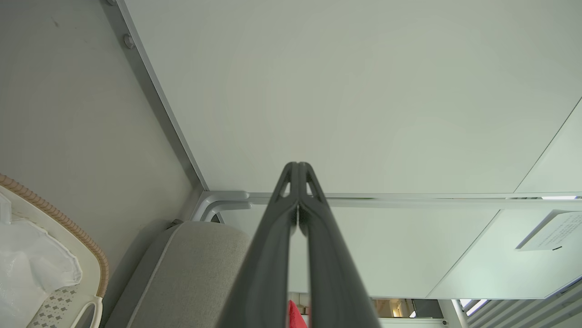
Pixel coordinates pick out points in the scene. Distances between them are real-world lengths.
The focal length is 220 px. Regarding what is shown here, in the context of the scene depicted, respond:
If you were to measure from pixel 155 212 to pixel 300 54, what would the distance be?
2.090ft

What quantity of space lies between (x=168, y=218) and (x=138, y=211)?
0.473 feet

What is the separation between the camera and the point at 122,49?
0.568 m

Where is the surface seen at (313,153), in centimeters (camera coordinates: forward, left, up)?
(71.9, -6.8, 1.3)

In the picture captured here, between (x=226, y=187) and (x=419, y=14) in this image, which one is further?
(x=226, y=187)

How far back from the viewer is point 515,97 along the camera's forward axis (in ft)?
1.760

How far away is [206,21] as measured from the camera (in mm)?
494

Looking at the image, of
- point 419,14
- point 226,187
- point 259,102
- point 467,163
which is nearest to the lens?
point 419,14

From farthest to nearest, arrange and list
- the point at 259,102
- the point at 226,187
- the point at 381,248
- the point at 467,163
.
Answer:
the point at 381,248
the point at 226,187
the point at 467,163
the point at 259,102

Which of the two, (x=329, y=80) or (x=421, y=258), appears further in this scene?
(x=421, y=258)

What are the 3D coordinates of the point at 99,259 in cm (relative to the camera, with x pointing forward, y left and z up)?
(35.8, 32.2, -17.0)

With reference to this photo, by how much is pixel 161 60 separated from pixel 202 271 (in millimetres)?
535

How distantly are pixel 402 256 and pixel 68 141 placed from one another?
1279 mm

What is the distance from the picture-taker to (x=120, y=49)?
56.3 centimetres

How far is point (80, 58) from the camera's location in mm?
460

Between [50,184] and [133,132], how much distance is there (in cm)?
23.9

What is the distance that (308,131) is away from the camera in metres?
0.665

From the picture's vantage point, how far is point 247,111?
638 millimetres

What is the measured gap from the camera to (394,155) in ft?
2.274

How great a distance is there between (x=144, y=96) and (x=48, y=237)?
0.457m

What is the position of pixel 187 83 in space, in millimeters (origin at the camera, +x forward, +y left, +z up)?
(597, 282, 200)

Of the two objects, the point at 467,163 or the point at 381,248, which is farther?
the point at 381,248

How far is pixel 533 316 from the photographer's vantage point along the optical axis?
5.467 feet
